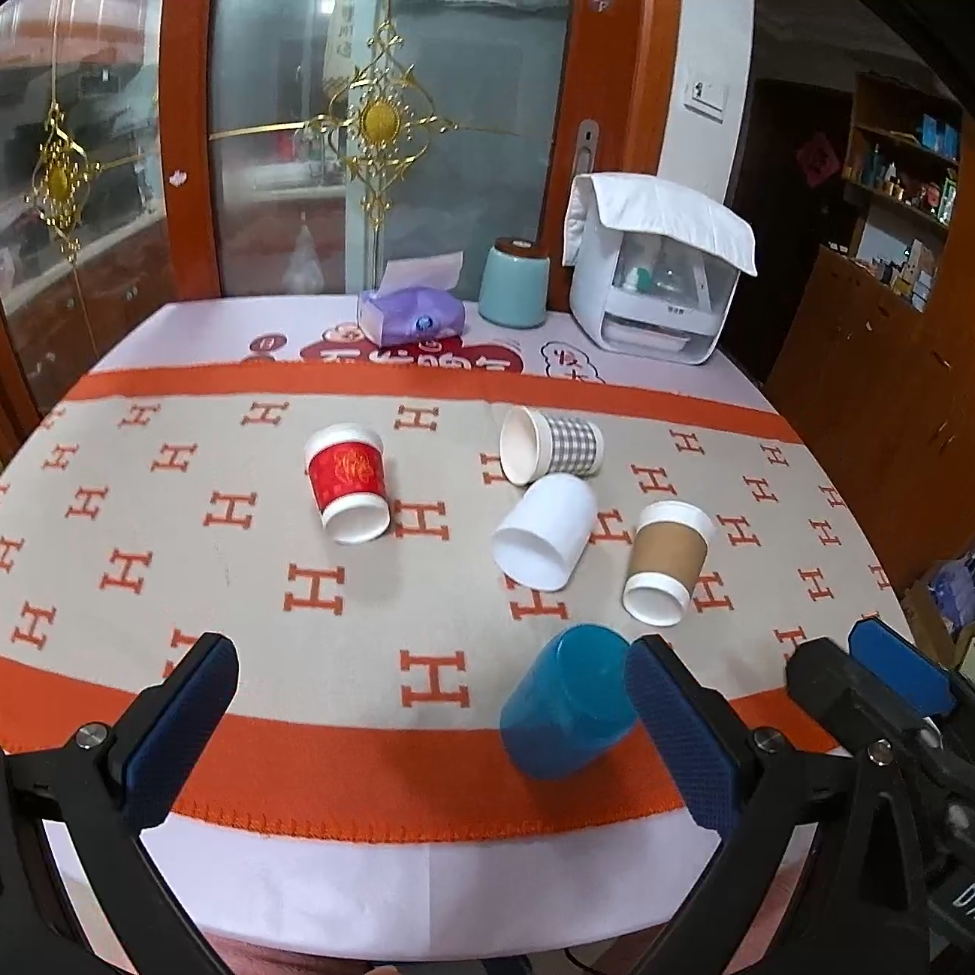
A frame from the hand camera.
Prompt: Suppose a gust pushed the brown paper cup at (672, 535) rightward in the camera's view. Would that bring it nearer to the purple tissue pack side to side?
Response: no

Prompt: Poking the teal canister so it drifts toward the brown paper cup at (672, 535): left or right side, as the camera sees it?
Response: left

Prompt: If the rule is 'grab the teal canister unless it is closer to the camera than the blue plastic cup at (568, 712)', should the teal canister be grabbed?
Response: yes

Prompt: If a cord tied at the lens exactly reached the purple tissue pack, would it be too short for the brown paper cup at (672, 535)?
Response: no

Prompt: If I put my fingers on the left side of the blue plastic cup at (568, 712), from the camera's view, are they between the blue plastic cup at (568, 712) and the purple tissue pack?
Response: yes

